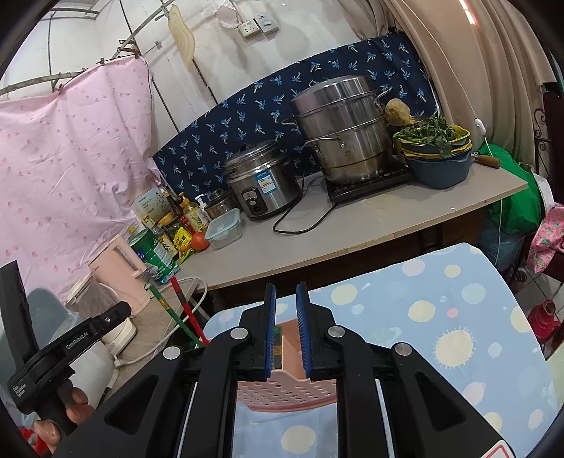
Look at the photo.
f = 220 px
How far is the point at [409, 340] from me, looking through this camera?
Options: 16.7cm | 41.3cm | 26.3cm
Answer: 26.3cm
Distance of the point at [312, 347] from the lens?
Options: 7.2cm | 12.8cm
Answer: 7.2cm
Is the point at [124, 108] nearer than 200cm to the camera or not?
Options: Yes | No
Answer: Yes
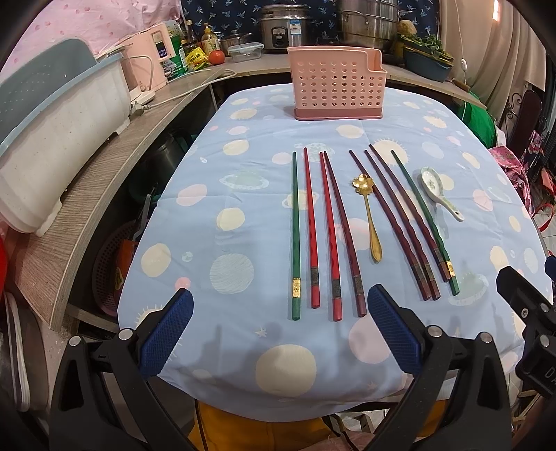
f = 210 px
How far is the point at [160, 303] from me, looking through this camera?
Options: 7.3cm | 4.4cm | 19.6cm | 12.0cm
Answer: 19.6cm
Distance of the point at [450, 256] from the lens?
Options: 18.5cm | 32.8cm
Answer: 18.5cm
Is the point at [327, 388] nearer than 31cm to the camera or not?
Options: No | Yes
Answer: Yes
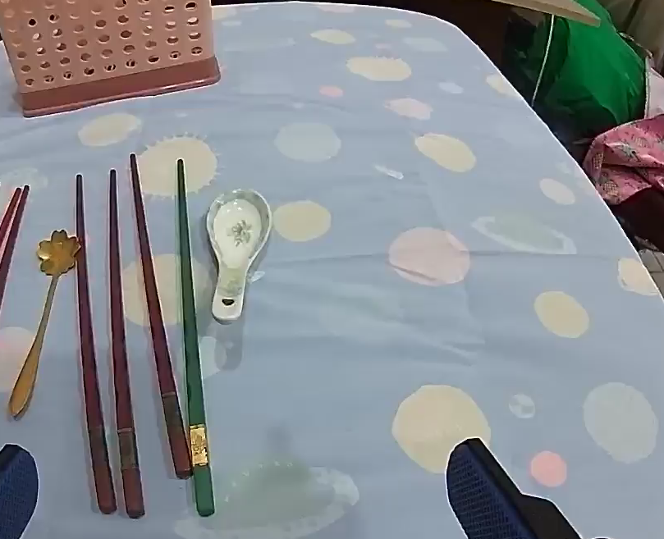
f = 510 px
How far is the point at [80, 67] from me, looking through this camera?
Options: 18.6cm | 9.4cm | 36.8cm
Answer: 36.8cm
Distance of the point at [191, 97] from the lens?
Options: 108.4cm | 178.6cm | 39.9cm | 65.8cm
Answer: 39.9cm
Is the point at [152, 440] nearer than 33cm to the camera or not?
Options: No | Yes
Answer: Yes
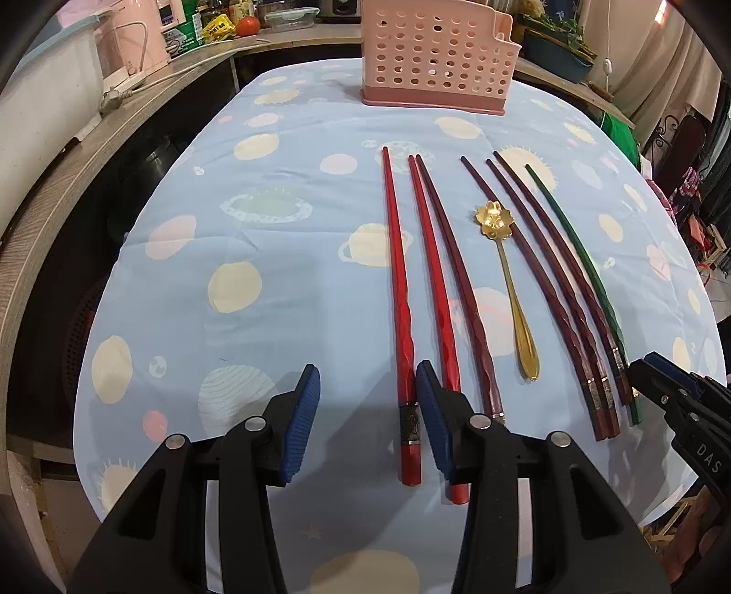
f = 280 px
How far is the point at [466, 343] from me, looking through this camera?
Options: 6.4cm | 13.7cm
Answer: 13.7cm
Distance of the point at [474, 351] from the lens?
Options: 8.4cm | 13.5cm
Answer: 13.5cm
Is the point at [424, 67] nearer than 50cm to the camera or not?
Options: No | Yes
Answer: Yes
